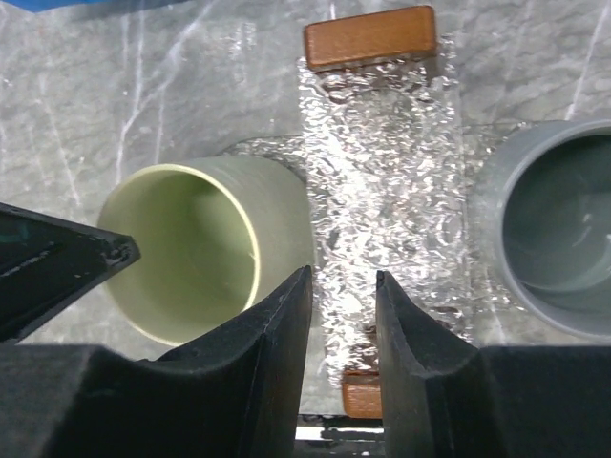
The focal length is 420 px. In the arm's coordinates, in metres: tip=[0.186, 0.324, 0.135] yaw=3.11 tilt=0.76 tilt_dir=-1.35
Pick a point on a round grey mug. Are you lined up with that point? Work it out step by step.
Round grey mug: pixel (610, 223)
Where the gripper would land if it went straight down: (374, 249)
Offset right in the image: about 0.128 m
Offset up in the image: about 0.007 m
Image right, in the arm's axes = (cos(yaw), sin(yaw)) = (cos(3.11), sin(3.11)) = (-1.000, 0.032)
Image up, in the arm's axes = (-sin(yaw), cos(yaw)) = (-0.032, -1.000)
Move = offset right * image right + offset up * image up = 0.128 * (-1.000, 0.032) + 0.007 * (-0.032, -1.000) = (-0.128, -0.003) m
Goal = tip + move = (0.186, 0.324) + (-0.128, -0.003) = (0.058, 0.321) m
Length of the move = sqrt((-0.128)^2 + (-0.003)^2) = 0.128 m
Lined up (within 0.02 m)? 0.128 >= 0.02, so no
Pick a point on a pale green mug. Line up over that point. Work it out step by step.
Pale green mug: pixel (211, 212)
Where the gripper would land if it went straight down: (374, 249)
Offset right in the image: about -0.115 m
Offset up in the image: about 0.011 m
Image right, in the arm's axes = (cos(yaw), sin(yaw)) = (cos(3.11), sin(3.11)) = (-1.000, 0.032)
Image up, in the arm's axes = (-sin(yaw), cos(yaw)) = (-0.032, -1.000)
Move = offset right * image right + offset up * image up = -0.115 * (-1.000, 0.032) + 0.011 * (-0.032, -1.000) = (0.115, -0.015) m
Goal = tip + move = (0.186, 0.324) + (0.115, -0.015) = (0.301, 0.309) m
Length of the move = sqrt(0.115^2 + (-0.015)^2) = 0.116 m
Lined up before moving (within 0.02 m)? 0.116 >= 0.02, so no
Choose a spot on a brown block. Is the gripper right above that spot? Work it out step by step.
Brown block: pixel (368, 38)
Where the gripper would land if it went straight down: (374, 249)
Offset right in the image: about 0.000 m
Offset up in the image: about 0.095 m
Image right, in the arm's axes = (cos(yaw), sin(yaw)) = (cos(3.11), sin(3.11)) = (-1.000, 0.032)
Image up, in the arm's axes = (-sin(yaw), cos(yaw)) = (-0.032, -1.000)
Move = offset right * image right + offset up * image up = 0.000 * (-1.000, 0.032) + 0.095 * (-0.032, -1.000) = (-0.003, -0.095) m
Goal = tip + move = (0.186, 0.324) + (-0.003, -0.095) = (0.183, 0.229) m
Length of the move = sqrt((-0.003)^2 + (-0.095)^2) = 0.095 m
Lined up (within 0.02 m)? 0.095 >= 0.02, so no
